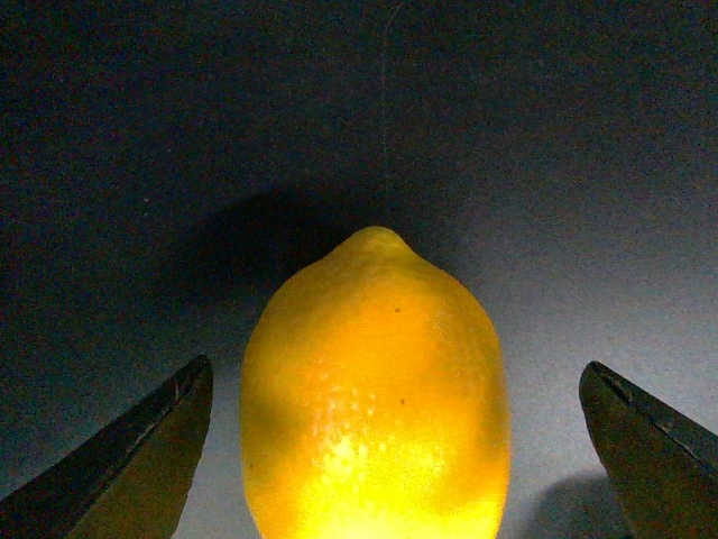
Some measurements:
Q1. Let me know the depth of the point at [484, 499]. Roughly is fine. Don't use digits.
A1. Nine centimetres.

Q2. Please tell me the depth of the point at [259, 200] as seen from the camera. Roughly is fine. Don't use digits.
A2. Fourteen centimetres.

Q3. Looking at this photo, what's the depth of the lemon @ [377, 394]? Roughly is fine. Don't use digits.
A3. Eight centimetres.

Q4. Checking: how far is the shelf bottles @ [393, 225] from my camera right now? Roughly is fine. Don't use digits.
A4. No shelf bottles visible.

